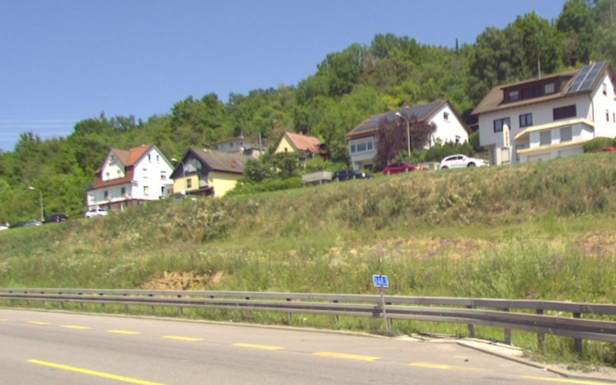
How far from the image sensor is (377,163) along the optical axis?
253ft

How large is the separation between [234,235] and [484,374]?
51.1 metres

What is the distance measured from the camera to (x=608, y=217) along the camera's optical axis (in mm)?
38429

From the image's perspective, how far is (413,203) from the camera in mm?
50287

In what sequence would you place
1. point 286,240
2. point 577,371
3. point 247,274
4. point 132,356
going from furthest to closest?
1. point 286,240
2. point 247,274
3. point 132,356
4. point 577,371

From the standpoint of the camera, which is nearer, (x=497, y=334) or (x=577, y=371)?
(x=577, y=371)

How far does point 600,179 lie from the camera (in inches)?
1631

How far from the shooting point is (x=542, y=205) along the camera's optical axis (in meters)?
42.7

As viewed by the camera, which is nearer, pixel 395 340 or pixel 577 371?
pixel 577 371

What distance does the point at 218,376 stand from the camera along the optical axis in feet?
34.6

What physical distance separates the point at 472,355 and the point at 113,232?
63.5 metres

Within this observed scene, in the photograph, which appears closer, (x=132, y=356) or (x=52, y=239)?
(x=132, y=356)

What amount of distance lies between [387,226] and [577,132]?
1020 inches

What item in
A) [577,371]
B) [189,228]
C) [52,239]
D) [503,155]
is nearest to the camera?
[577,371]

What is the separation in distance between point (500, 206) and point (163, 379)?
37.2 meters

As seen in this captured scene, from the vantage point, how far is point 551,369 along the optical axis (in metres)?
9.57

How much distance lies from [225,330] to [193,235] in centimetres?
4435

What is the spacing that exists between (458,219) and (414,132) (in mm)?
31976

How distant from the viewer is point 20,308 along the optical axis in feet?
116

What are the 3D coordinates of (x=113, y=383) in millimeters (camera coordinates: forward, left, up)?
(10160, 2691, -2627)

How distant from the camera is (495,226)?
43065mm

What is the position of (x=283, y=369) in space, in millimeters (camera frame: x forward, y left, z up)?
(11047, 380, -2711)

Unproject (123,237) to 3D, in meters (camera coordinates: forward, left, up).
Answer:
(69.20, 16.98, -4.26)
